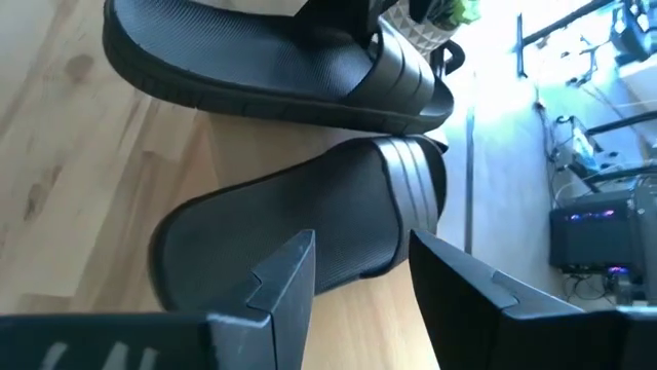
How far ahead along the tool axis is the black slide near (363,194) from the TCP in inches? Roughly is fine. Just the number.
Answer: 4
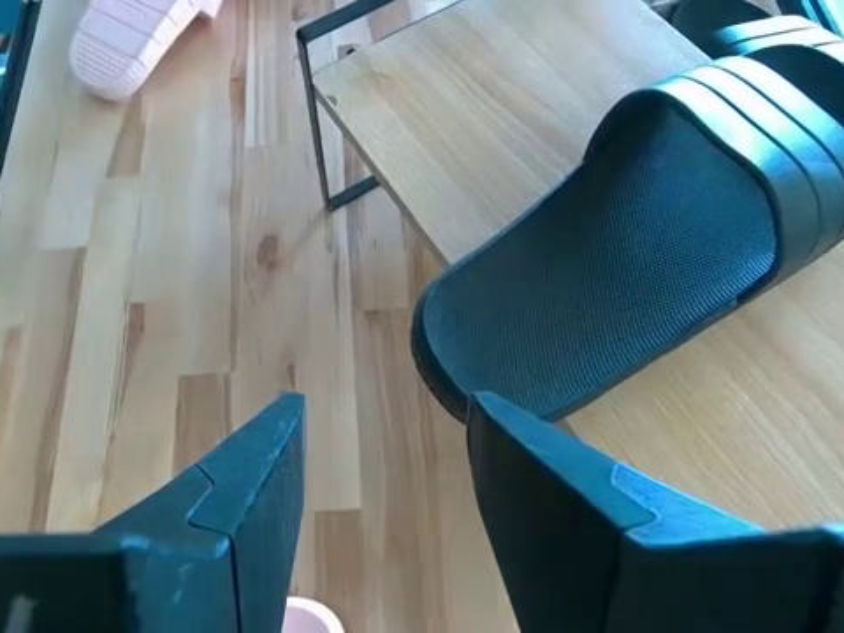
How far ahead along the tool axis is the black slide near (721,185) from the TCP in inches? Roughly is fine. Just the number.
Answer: 5
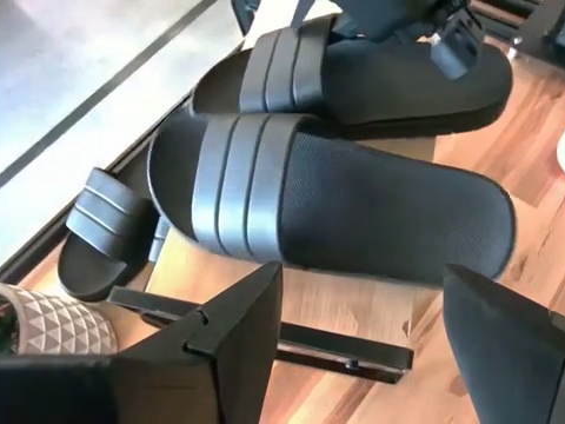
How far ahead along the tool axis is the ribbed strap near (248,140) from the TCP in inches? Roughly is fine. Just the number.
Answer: 6
